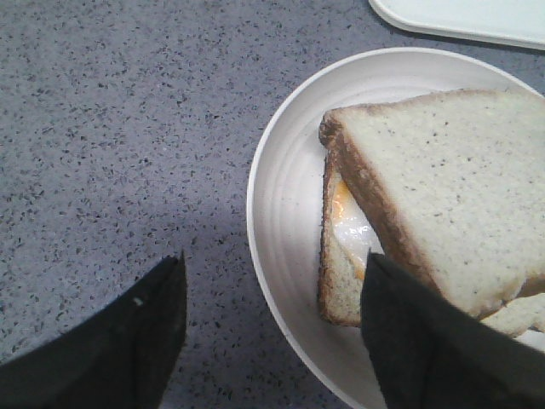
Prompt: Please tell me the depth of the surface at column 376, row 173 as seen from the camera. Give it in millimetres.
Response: 181 millimetres

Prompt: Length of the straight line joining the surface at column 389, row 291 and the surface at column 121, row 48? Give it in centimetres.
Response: 22 centimetres

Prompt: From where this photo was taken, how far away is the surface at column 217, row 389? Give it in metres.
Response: 0.19 metres

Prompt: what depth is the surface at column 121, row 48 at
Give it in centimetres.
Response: 25 centimetres

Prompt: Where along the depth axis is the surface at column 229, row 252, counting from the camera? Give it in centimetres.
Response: 21 centimetres

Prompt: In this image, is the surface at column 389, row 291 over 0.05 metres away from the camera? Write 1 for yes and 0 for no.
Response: 1

